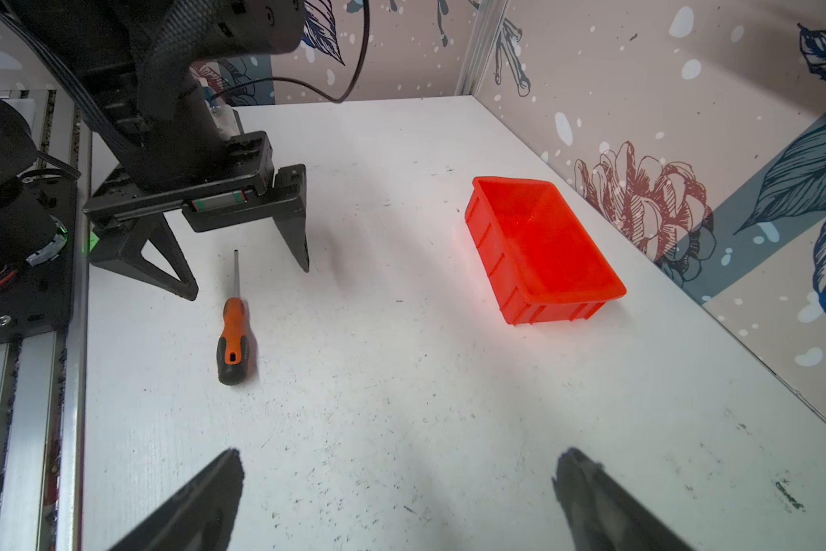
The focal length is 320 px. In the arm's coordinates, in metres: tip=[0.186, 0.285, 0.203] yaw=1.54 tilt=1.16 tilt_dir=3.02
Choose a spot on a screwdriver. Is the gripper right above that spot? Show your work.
Screwdriver: pixel (234, 340)
Where the gripper would land: (345, 523)
Gap right in the image ≈ -0.113 m
Gap up in the image ≈ 0.122 m
Image right, in the arm's axes = (cos(yaw), sin(yaw)) = (cos(1.54), sin(1.54)) = (0.031, 1.000)
Image up, in the arm's axes = (-sin(yaw), cos(yaw)) = (-1.000, 0.031)
Move = gap right × image right + gap up × image up = -0.113 × (0.031, 1.000) + 0.122 × (-1.000, 0.031) = (-0.126, -0.109) m
Goal = tip + move = (0.186, 0.285) + (-0.126, -0.109) = (0.060, 0.176) m
Length of the move = √((-0.126)² + (-0.109)²) = 0.167 m
Lined up (within 0.02 m)? 0.167 ≥ 0.02, so no
